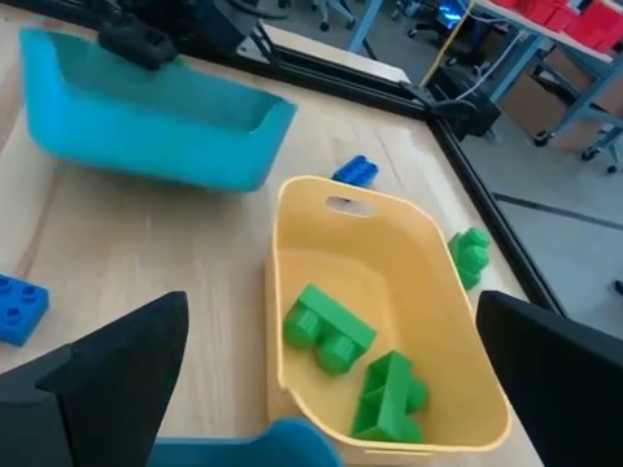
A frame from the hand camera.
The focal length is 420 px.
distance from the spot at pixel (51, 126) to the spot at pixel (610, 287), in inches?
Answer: approx 108.1 inches
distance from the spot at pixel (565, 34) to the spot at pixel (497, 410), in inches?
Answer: approx 122.2 inches
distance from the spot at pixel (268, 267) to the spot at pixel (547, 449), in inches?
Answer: approx 9.8 inches
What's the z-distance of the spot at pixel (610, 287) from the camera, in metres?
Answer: The camera is 2.313 metres from the spot at pixel (610, 287).
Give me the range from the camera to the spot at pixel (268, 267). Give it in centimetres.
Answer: Depth: 31.8 centimetres.
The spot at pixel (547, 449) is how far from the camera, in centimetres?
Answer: About 8.3 centimetres.
